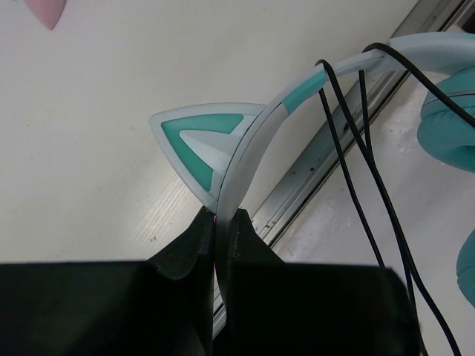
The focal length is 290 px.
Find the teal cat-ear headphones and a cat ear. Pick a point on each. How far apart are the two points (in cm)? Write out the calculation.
Teal cat-ear headphones: pixel (215, 144), depth ≈ 12.8 cm
Cat ear: pixel (198, 137), depth ≈ 12.9 cm
Offset across the image ≈ 0.8 cm
Depth offset = 12.9 − 12.8 = 0.1 cm
Straight-line distance = √(offset across the image² + depth offset²) = √(0.8² + 0.1²) = 0.8 cm
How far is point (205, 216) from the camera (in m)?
0.126
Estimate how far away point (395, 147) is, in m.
0.341
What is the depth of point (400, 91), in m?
0.333
